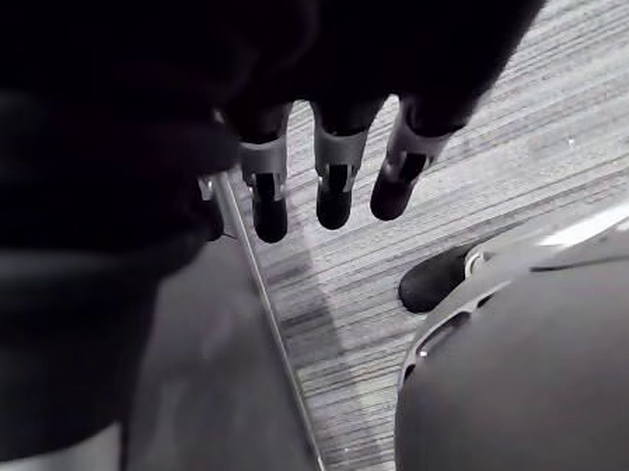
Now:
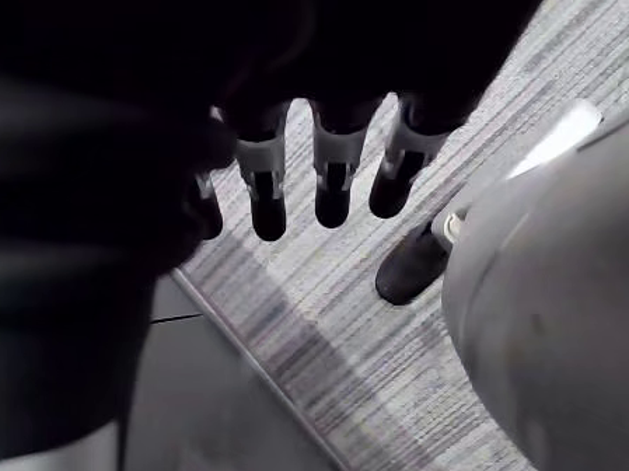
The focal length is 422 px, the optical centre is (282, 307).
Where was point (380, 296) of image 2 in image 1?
[399, 297]
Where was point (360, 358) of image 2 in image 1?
[356, 346]
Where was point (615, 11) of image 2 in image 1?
out of view
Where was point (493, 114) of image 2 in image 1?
[579, 170]
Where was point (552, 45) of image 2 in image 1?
out of view
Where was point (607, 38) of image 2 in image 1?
out of view
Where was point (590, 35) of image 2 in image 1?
out of view
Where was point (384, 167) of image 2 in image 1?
on the gripper
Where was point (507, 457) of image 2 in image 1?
out of view
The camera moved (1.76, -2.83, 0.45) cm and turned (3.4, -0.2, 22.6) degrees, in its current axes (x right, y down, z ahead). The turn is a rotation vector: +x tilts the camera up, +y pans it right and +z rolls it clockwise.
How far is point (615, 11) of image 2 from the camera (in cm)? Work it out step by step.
Same point in image 1: out of view, so can't triangulate
Depth by eye ≈ 52.9 cm
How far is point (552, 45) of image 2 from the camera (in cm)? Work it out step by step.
Same point in image 1: out of view, so can't triangulate
Depth by eye ≈ 55.5 cm
